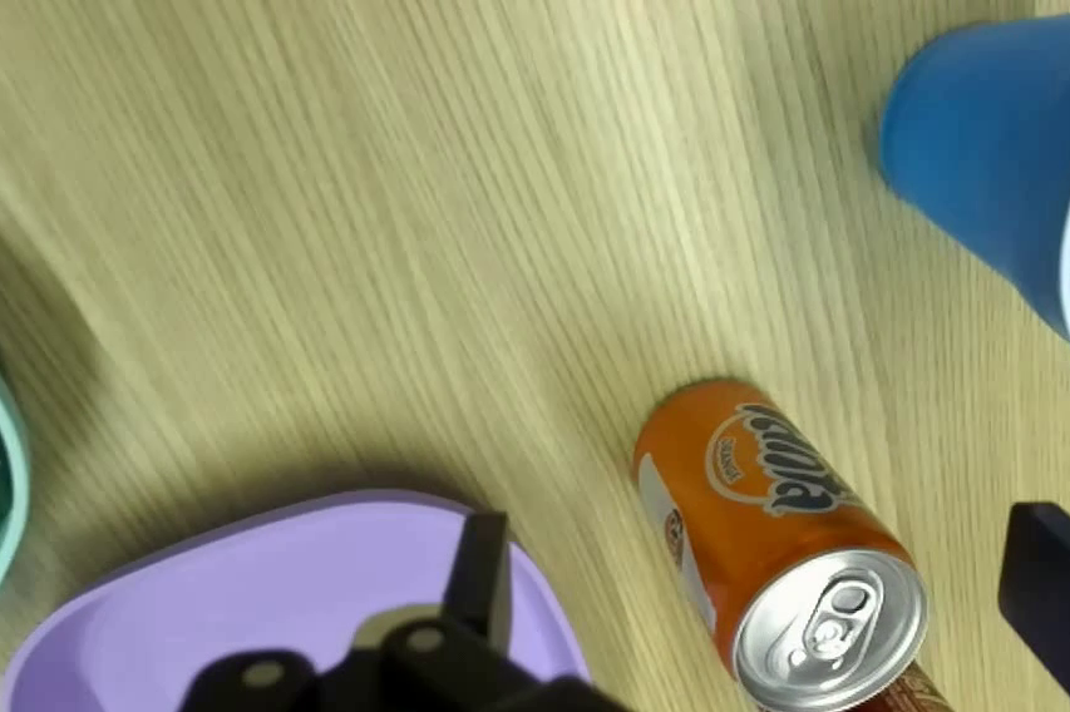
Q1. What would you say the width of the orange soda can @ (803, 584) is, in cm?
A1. 5.3

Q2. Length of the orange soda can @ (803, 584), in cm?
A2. 11.4

